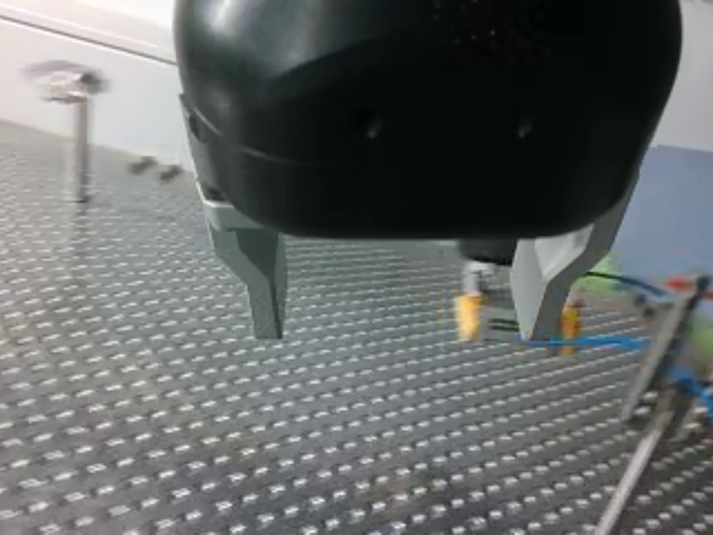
sensor-to-thin post @ 667,357 distance: 241mm.
camera-nearest of pixel 636,293 and pixel 297,360: Pixel 297,360.
depth reading for pixel 315,148: 81mm.
pixel 177,426 depth value: 346mm.
sensor-to-pixel 67,264 distance: 476mm.
lens-to-pixel 243,509 distance: 305mm.
pixel 433,76 depth (from camera): 75mm.
